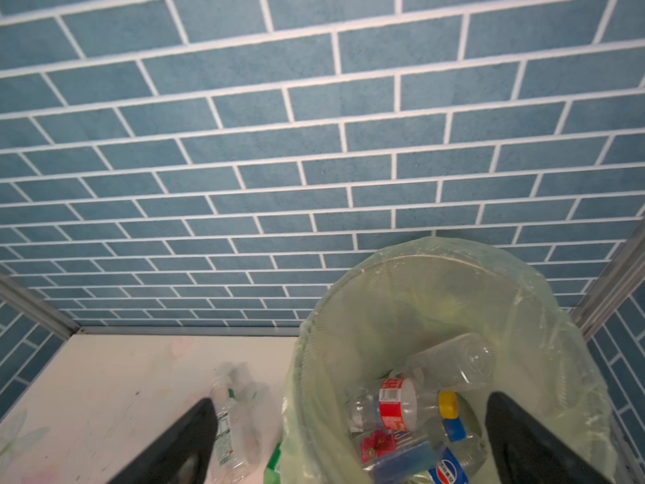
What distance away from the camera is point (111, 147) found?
0.41m

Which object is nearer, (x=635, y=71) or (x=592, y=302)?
(x=635, y=71)

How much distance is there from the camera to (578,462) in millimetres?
57

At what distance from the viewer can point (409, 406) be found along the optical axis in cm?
35.0

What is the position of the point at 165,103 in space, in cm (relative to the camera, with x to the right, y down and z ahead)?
(-18.4, -15.4, 35.2)

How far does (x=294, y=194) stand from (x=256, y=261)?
0.565 ft

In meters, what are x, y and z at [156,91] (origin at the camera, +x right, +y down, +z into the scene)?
(-0.190, -0.163, 0.345)

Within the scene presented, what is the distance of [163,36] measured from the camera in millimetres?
306

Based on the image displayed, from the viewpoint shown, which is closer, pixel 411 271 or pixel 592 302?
pixel 411 271

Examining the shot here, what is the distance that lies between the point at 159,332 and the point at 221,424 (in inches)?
13.57

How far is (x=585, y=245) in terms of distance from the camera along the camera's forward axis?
0.39 m

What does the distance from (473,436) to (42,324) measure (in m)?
0.97

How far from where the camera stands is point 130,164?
0.42 meters

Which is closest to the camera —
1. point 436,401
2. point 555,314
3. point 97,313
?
point 555,314

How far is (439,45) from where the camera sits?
26.9 cm

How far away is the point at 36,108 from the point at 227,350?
47.3 cm

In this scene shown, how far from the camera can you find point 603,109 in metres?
0.28

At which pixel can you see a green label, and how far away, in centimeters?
[230, 415], 46.4 centimeters
